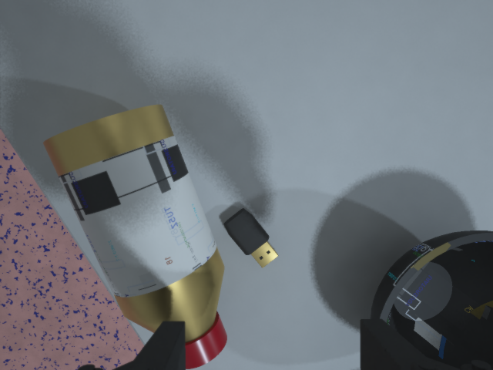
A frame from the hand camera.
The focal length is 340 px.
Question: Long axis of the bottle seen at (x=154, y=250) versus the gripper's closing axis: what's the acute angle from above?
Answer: 71°.

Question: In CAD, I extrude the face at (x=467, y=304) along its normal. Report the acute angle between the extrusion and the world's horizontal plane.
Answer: 47°.

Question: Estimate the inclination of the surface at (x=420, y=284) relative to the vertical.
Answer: 90°.

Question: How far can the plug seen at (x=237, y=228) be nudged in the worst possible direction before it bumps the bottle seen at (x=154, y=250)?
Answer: 12 millimetres.

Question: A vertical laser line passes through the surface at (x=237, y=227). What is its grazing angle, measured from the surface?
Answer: 86°.

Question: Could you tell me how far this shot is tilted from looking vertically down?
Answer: 12°.

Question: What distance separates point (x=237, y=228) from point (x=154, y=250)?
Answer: 59 millimetres.

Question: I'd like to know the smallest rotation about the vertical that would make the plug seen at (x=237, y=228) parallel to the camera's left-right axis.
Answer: 52°.

